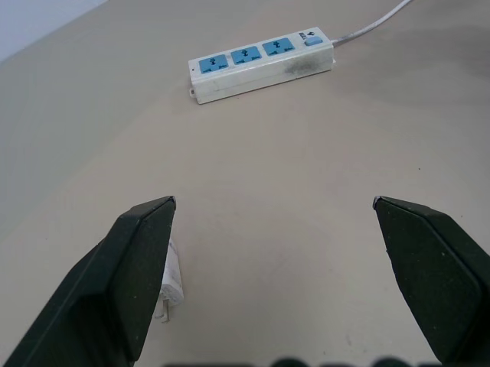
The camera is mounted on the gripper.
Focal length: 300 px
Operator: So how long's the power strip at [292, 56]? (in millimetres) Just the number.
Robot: 168
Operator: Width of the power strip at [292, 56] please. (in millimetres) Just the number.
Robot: 57
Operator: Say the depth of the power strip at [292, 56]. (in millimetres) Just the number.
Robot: 346
